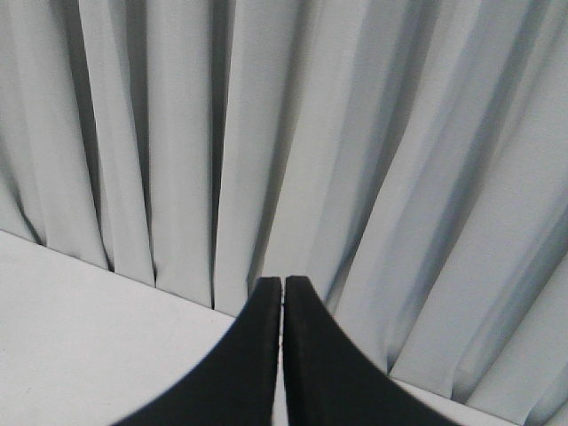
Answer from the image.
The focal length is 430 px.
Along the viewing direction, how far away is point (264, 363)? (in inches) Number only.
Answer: 2.9
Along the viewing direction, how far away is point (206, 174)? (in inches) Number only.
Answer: 24.5
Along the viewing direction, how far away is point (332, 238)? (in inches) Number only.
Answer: 23.7
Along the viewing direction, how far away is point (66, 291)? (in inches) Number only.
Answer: 30.4
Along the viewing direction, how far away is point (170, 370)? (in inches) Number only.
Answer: 26.3
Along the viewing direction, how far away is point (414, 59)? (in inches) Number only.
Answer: 18.3
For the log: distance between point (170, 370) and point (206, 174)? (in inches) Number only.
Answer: 12.1
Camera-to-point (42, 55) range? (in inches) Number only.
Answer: 23.3
